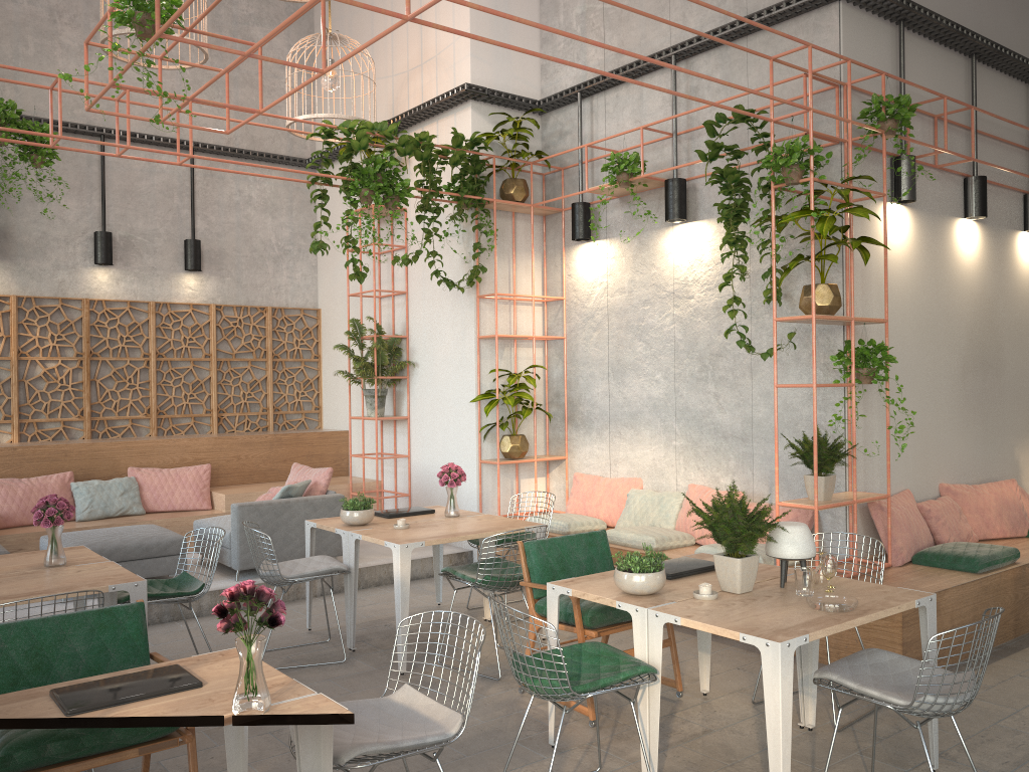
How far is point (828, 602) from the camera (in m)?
3.89
